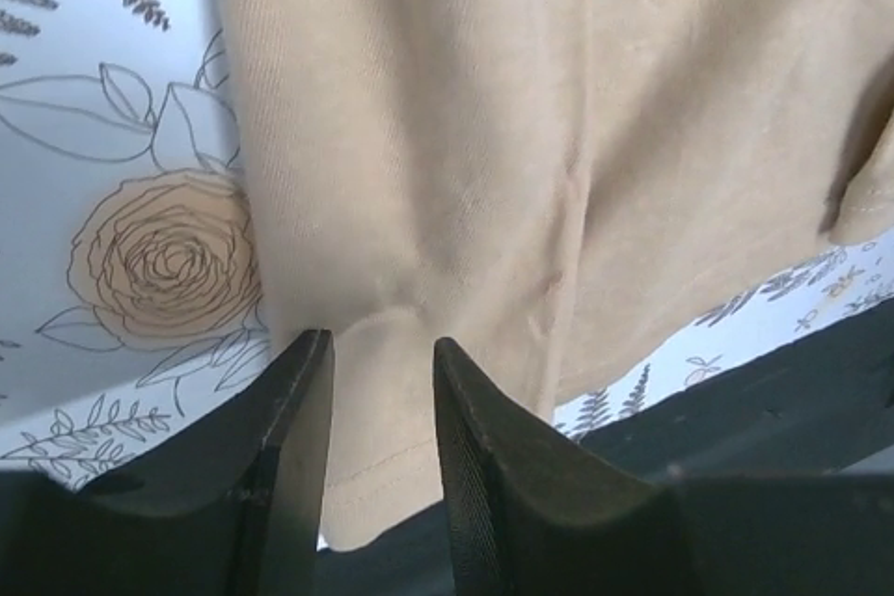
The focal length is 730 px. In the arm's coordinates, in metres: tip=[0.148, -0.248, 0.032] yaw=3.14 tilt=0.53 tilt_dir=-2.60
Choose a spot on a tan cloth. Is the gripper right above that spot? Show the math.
Tan cloth: at (578, 69)
Where the gripper would land: (355, 321)
Gap right in the image ≈ 0.048 m
Gap up in the image ≈ 0.049 m
Image right, in the arm's axes = (cos(yaw), sin(yaw)) = (cos(3.14), sin(3.14)) = (-1.000, 0.002)
Image up, in the arm's axes = (-sin(yaw), cos(yaw)) = (-0.002, -1.000)
Move = gap right × image right + gap up × image up = 0.048 × (-1.000, 0.002) + 0.049 × (-0.002, -1.000) = (-0.048, -0.049) m
New position = tip + move = (0.148, -0.248) + (-0.048, -0.049) = (0.100, -0.297) m
Length of the move = √((-0.048)² + (-0.049)²) = 0.069 m
Lined up (within 0.02 m)? 0.069 ≥ 0.02, so no
